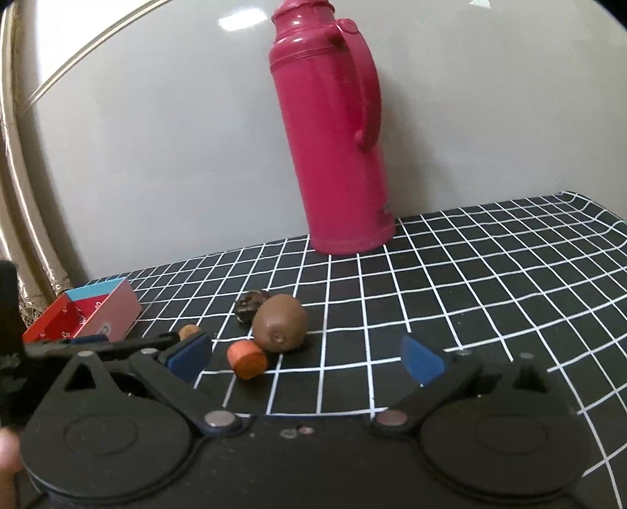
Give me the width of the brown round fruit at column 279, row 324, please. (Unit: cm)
4.7 centimetres.

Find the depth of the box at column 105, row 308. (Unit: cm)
30.6 centimetres.

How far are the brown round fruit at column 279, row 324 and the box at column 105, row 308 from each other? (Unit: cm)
24.6 centimetres.

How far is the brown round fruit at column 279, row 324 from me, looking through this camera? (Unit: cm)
23.7 centimetres.

